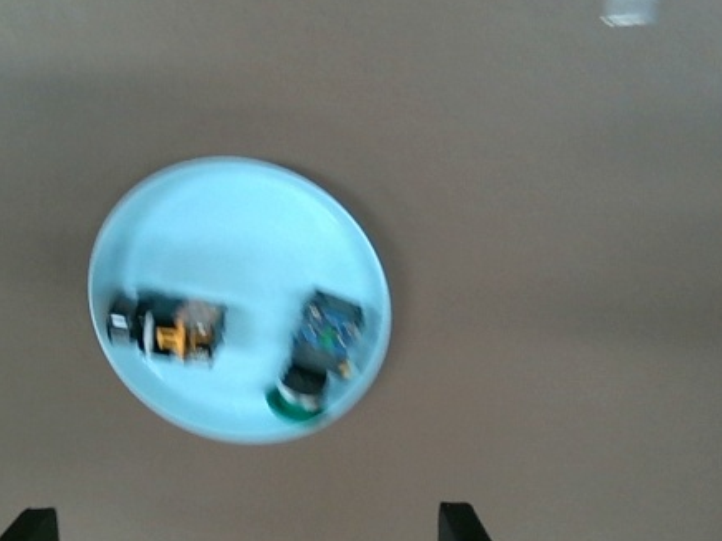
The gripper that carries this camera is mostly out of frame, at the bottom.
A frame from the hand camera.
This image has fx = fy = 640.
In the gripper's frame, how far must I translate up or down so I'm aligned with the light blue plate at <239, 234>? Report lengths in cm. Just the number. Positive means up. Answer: 6.7
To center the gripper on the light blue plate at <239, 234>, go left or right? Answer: left
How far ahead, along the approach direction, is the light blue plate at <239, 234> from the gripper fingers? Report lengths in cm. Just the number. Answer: 23.4
